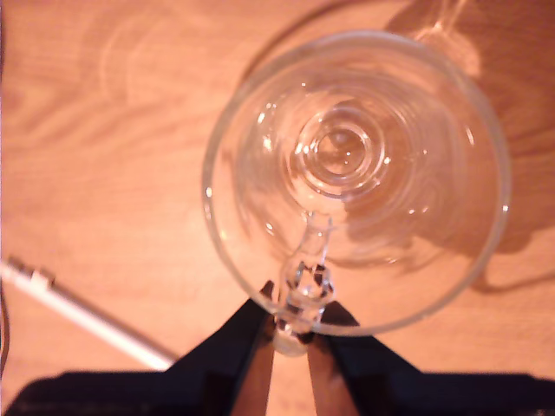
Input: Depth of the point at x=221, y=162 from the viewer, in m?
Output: about 0.204 m
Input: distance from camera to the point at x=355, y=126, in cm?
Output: about 18.4 cm
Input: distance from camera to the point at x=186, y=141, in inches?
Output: about 8.2 in
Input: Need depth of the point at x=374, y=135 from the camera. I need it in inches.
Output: about 7.2 in
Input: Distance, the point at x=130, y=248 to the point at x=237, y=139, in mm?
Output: about 89 mm
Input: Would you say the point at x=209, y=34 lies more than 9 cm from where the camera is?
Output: yes
